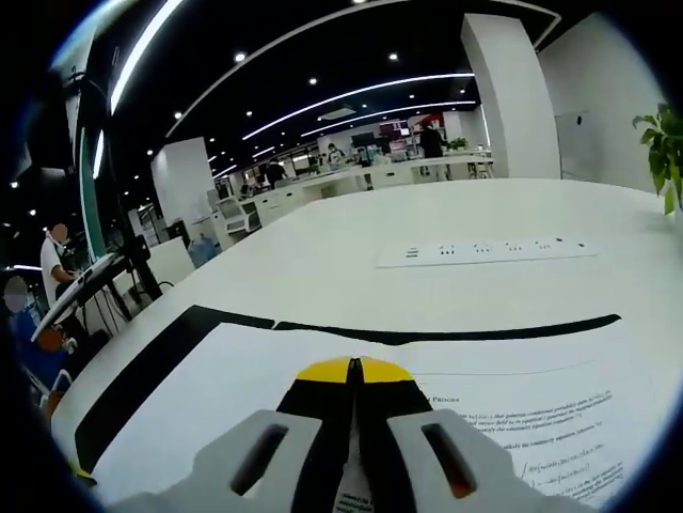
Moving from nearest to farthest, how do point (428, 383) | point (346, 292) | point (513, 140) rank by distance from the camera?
point (428, 383) → point (346, 292) → point (513, 140)

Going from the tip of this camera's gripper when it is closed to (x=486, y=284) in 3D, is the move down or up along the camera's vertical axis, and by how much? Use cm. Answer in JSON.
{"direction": "up", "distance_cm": 4.2}

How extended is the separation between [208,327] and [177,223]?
4.616m

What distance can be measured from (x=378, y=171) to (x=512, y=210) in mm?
1875

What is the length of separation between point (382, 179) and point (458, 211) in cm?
179.5

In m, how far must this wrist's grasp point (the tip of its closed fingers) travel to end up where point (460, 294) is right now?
0.105

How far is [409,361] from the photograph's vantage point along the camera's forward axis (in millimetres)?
114

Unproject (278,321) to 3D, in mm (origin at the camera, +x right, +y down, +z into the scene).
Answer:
(-68, 55, 200)

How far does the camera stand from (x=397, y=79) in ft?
11.453

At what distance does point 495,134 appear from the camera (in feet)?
6.058

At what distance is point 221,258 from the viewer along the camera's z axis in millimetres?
480

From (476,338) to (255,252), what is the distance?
417 millimetres

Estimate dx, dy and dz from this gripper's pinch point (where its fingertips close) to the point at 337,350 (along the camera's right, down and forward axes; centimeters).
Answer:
(-1.2, -0.4, 1.5)

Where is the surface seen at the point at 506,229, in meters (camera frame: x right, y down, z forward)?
(0.220, -0.047, 0.261)

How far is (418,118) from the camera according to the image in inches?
199.72

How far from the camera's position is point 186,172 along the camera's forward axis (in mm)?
3351

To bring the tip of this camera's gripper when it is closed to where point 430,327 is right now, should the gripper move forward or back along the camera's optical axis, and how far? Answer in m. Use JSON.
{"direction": "forward", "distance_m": 0.023}

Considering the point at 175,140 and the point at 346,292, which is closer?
the point at 346,292

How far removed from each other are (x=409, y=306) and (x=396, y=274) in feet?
0.186

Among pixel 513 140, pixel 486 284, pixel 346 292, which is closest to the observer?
pixel 486 284

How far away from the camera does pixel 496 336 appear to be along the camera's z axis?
4.72 inches

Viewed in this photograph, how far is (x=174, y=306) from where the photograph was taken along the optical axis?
28.9 centimetres

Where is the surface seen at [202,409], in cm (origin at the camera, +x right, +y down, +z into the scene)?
(-10.4, 10.3, 10.7)

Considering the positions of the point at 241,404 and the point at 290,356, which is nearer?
the point at 241,404

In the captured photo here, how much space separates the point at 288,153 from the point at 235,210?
10.412 feet

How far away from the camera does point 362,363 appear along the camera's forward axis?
9.7 cm
